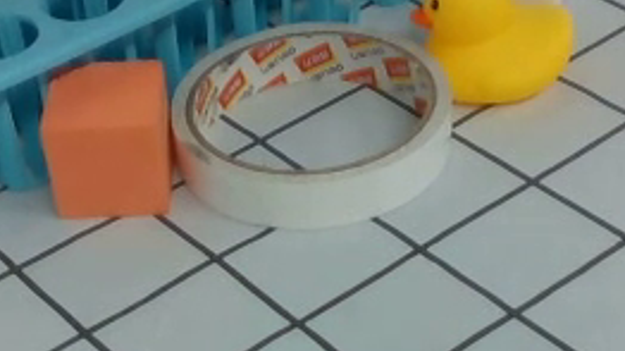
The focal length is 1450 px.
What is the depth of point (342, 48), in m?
0.503
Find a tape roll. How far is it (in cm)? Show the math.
Position in the image: (351, 192)
Endpoints: (172, 126), (449, 126)
Size in the image = 449 - 172 = 277 px
Physical size: about 8.8 cm
Distance = focal length * physical size / size in the image = 1450 * 8.8 / 277 = 46.1 cm
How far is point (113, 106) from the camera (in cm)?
44.4
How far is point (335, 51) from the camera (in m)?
0.504
